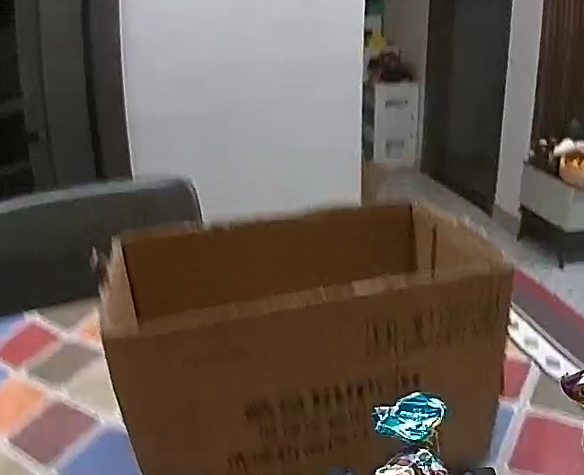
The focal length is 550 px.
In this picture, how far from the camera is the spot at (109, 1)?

around 116.7 centimetres

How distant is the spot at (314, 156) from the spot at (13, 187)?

around 239.8 centimetres

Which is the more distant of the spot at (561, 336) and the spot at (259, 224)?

the spot at (561, 336)

